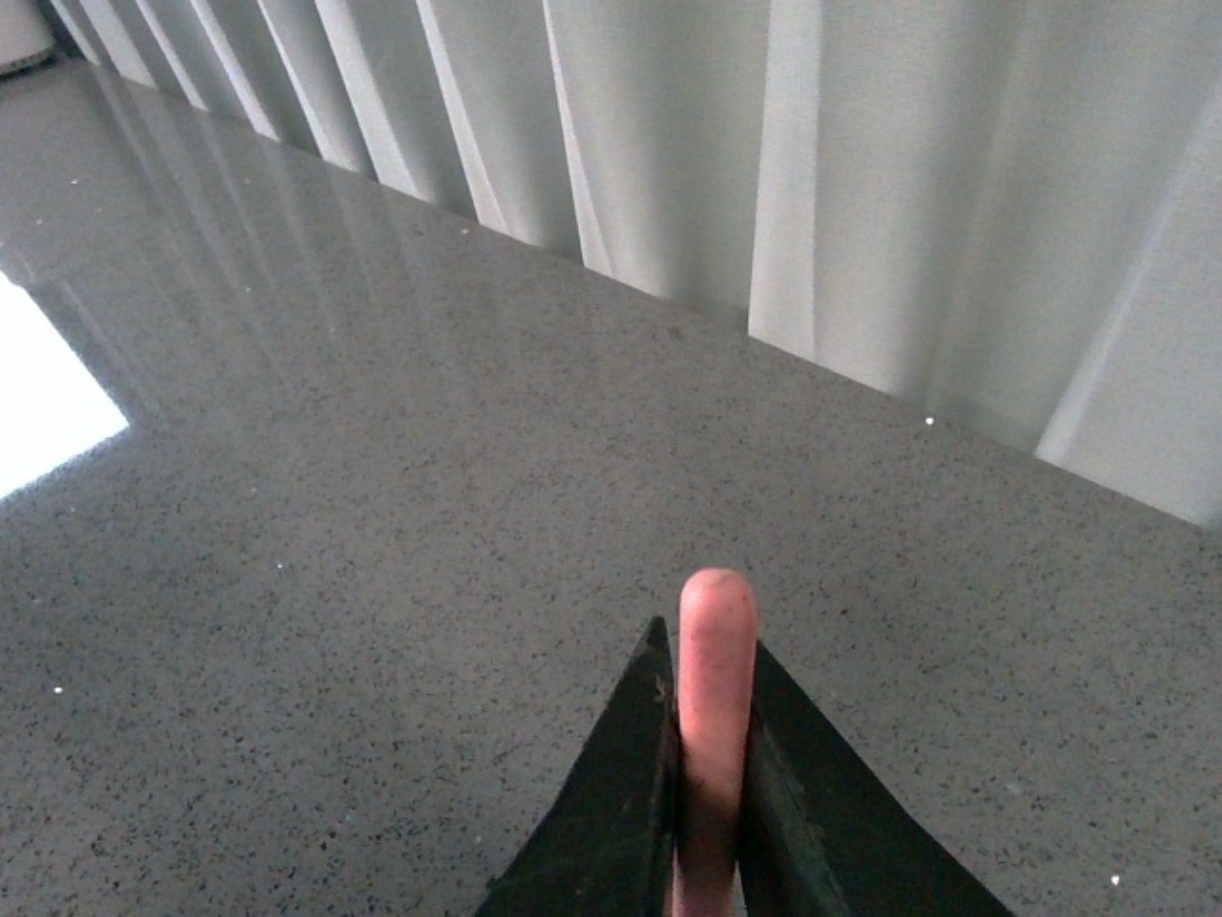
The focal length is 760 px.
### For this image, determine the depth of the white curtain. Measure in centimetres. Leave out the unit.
41.1

